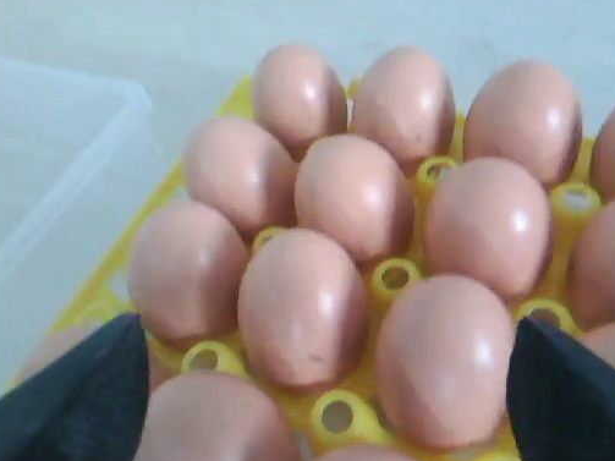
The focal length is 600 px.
A string stretched from the surface at (267, 388) to the surface at (423, 426) would measure 53 millimetres.
The distance between the camera and the surface at (525, 203) comes out to 186 millimetres.
Measured from the camera, the closer of the surface at (181, 459) and the surface at (267, 388) is the surface at (181, 459).
In this image, the depth of the surface at (528, 181) is roughly 190 millimetres.
Between the surface at (423, 426) and the surface at (241, 88), the one closer to the camera is the surface at (423, 426).
The estimated depth of the surface at (105, 149) from the camera is 265 millimetres.
